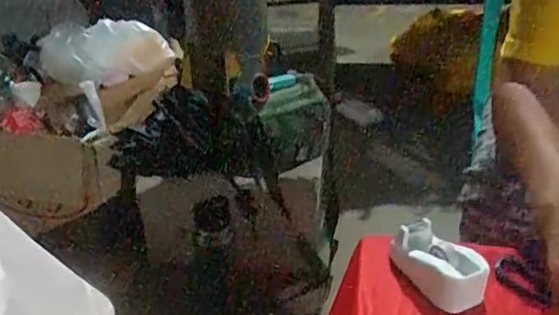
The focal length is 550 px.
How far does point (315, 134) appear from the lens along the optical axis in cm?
110.4

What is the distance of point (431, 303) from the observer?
54.6cm

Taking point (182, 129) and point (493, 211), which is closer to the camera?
point (493, 211)

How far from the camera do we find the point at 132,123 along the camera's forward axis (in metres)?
1.202

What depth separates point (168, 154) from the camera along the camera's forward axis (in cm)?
116.7

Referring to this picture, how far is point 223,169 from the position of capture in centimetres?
114.6

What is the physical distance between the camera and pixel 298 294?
3.842ft

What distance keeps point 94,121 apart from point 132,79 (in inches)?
5.18

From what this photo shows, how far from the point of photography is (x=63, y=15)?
4.448 ft

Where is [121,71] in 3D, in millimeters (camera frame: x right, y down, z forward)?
(-372, -202, 1301)

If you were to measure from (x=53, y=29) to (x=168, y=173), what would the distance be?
20.16 inches

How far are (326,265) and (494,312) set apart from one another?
0.722 metres

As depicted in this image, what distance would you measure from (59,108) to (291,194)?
0.618 m

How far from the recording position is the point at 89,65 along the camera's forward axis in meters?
1.332

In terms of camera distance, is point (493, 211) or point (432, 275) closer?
point (432, 275)

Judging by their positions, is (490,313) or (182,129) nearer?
(490,313)

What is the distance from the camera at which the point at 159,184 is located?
46.69 inches

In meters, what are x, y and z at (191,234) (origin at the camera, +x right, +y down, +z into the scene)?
(-0.190, 0.167, 1.201)

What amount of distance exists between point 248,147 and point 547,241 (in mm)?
661

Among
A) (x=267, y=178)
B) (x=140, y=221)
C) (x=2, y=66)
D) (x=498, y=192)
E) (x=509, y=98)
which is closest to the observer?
(x=509, y=98)

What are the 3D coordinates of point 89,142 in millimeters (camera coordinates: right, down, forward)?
(-430, -34, 1249)

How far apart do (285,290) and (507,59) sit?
0.676 meters

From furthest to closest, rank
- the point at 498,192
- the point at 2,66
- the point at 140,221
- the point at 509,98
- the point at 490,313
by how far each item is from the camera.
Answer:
1. the point at 2,66
2. the point at 140,221
3. the point at 498,192
4. the point at 509,98
5. the point at 490,313
